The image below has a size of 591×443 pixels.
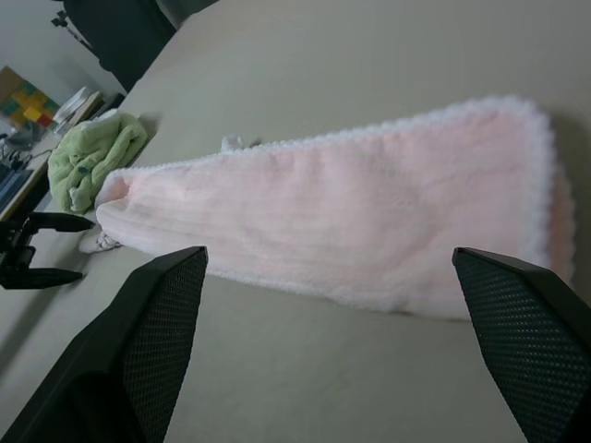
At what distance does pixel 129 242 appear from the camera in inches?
13.70

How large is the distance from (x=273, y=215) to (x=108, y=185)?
25.7 centimetres

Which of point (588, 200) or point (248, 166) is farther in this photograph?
point (248, 166)

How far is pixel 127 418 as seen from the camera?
58 mm

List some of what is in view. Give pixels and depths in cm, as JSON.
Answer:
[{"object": "towel", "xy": [369, 221], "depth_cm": 19.6}]

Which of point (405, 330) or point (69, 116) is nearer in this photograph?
point (405, 330)

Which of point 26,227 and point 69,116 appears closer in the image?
point 26,227

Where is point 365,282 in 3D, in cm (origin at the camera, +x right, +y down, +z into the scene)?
(3.7, 3.1, 18.2)

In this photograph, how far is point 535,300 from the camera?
2.66 inches

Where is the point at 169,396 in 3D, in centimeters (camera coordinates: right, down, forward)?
(-2.4, 3.5, 7.2)

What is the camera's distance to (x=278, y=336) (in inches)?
8.21

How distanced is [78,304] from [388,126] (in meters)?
0.352

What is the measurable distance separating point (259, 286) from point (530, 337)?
181 millimetres

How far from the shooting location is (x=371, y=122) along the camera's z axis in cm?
24.9

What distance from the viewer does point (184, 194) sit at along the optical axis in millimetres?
333

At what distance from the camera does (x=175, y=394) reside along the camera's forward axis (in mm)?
76

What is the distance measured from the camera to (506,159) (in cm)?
16.9

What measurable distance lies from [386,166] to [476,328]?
5.18 inches
